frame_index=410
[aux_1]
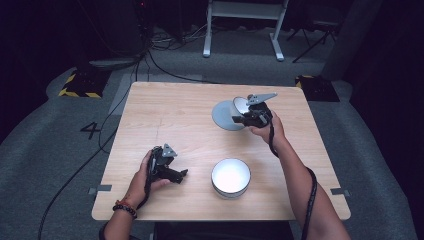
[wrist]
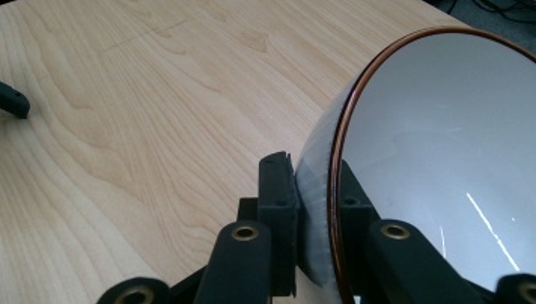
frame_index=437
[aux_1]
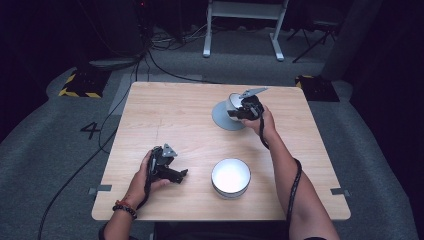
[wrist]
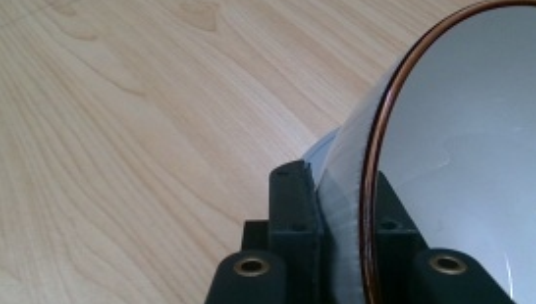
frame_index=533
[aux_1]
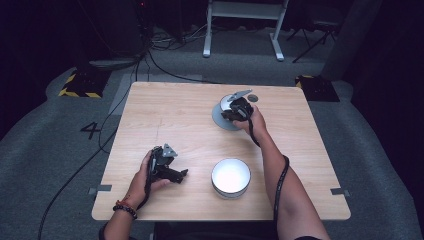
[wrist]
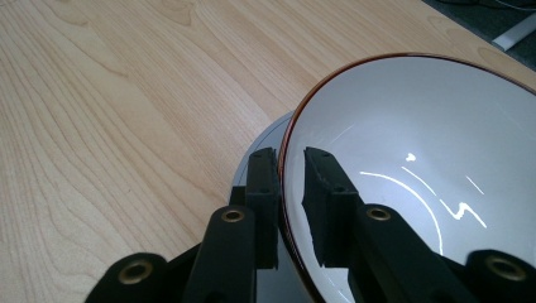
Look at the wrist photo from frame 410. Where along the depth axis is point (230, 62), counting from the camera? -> 0.30 m
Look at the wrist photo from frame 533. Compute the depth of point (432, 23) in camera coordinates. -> 0.23 m
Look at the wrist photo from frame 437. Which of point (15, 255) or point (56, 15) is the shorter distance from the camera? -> Point (15, 255)
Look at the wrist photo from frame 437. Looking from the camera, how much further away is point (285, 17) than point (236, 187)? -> 0.07 m
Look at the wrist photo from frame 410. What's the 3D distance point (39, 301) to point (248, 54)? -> 0.24 m
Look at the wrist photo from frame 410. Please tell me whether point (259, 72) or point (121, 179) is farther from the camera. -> Point (259, 72)
